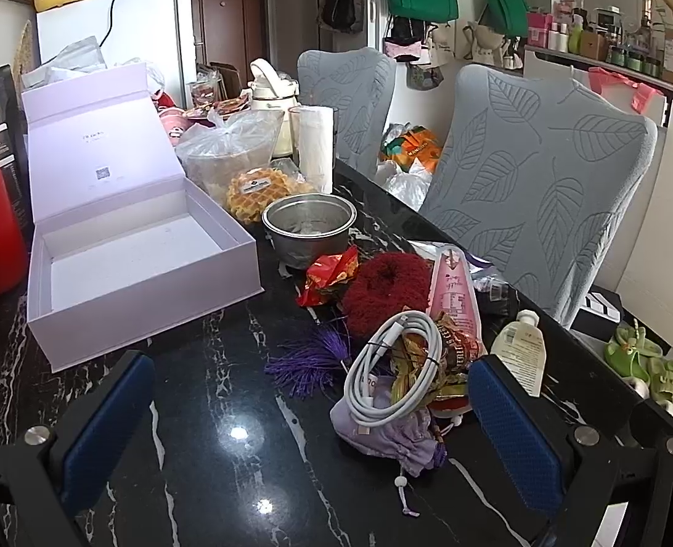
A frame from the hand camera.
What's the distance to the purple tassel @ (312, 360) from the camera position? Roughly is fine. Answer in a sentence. It's roughly 30 centimeters from the lens.
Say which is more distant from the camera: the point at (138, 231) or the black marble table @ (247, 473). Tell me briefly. Looks like the point at (138, 231).
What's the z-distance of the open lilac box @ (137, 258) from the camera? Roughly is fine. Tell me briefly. About 40 centimeters from the camera.
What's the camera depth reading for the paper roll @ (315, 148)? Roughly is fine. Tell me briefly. 52 centimeters, roughly.
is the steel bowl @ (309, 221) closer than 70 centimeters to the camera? Yes
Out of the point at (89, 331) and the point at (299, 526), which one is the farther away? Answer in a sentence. The more distant is the point at (89, 331).
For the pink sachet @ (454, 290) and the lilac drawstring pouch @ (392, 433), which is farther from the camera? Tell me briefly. Probably the pink sachet.
